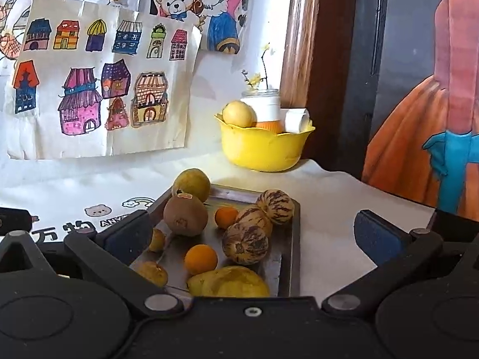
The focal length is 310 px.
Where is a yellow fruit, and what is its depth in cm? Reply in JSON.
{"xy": [238, 114], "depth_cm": 58.2}
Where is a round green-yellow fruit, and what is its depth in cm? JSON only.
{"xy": [191, 184], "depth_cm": 43.7}
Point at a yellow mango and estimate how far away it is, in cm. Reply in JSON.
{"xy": [229, 282], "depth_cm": 23.3}
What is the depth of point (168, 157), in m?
0.633
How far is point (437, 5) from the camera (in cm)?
67.0
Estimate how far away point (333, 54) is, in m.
0.799
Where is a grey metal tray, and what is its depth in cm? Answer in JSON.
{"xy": [290, 251], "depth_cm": 35.5}
